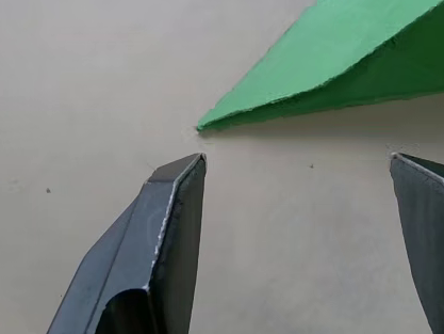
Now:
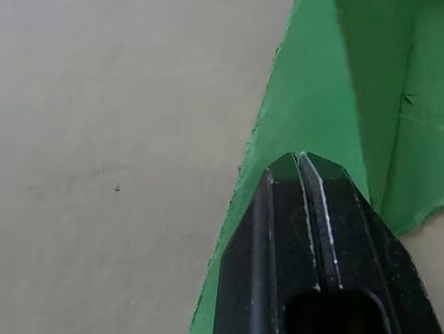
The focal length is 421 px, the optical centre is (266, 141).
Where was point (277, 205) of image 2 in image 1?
on the gripper
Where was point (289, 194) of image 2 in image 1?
on the gripper
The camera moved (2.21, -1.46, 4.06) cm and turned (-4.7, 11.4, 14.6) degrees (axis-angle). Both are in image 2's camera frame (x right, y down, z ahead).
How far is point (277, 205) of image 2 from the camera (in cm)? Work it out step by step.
In image 1: it moves with the camera, so can't triangulate
Estimated depth: about 7.0 cm
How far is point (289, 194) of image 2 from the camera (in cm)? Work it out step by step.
In image 1: it moves with the camera, so can't triangulate
Estimated depth: about 7.3 cm
